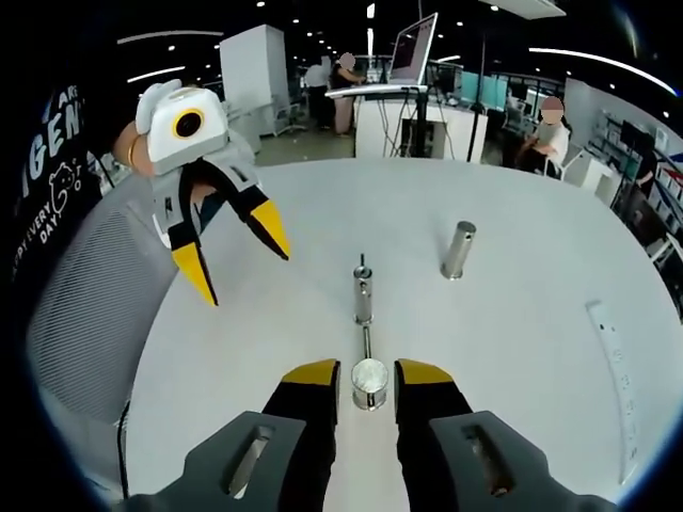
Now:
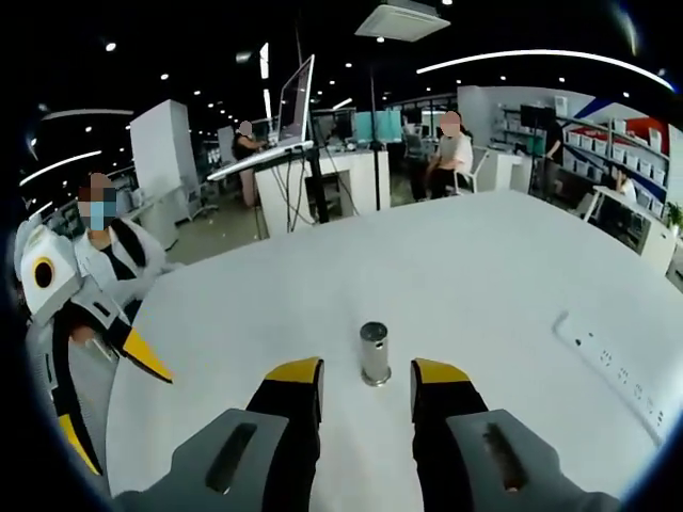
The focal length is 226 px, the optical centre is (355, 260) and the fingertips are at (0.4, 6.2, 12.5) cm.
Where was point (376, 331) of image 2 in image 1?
[468, 227]
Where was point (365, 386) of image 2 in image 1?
[442, 278]
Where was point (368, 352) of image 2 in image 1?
[456, 244]
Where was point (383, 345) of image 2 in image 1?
[470, 239]
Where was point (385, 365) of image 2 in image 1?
[462, 265]
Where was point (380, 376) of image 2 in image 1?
[455, 271]
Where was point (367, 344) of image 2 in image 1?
[459, 234]
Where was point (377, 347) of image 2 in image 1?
[466, 238]
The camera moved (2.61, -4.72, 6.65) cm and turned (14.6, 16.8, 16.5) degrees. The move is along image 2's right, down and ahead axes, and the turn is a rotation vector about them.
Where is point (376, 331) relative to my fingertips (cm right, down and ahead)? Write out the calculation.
Match in image 1: (468, 227)
Lens distortion: too large to triangulate
Depth ≈ 15.3 cm
Right of the camera ≈ 1.5 cm
Down from the camera ≈ 5.0 cm
From the fingertips = (right, down, depth) - fingertips = (1.5, 5.0, 15.3) - (0.4, 6.2, 12.5) = (1.1, -1.2, 2.8) cm
Would the fingertips close on that exact spot? no
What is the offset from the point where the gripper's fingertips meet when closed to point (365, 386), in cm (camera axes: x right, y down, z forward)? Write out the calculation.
Match in image 1: (442, 278)
Lens distortion: too large to triangulate
Depth ≈ 17.7 cm
Right of the camera ≈ 0.9 cm
Down from the camera ≈ 11.1 cm
From the fingertips = (right, down, depth) - fingertips = (0.9, 11.1, 17.7) - (0.4, 6.2, 12.5) = (0.5, 4.9, 5.2) cm
Would the fingertips close on that exact spot? no
